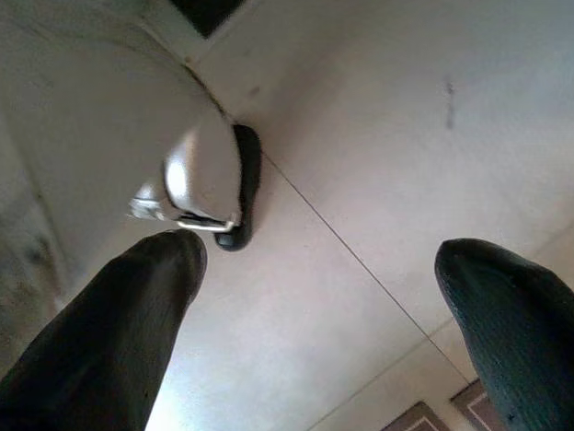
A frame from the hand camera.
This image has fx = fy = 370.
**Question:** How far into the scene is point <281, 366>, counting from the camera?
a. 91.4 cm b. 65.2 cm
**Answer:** b. 65.2 cm

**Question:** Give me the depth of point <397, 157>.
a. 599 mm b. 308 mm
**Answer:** a. 599 mm

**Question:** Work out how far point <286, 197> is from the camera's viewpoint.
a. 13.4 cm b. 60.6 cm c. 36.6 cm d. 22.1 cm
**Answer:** b. 60.6 cm

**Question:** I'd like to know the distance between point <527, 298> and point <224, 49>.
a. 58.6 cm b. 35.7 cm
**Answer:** a. 58.6 cm

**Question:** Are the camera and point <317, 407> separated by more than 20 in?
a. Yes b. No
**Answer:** a. Yes

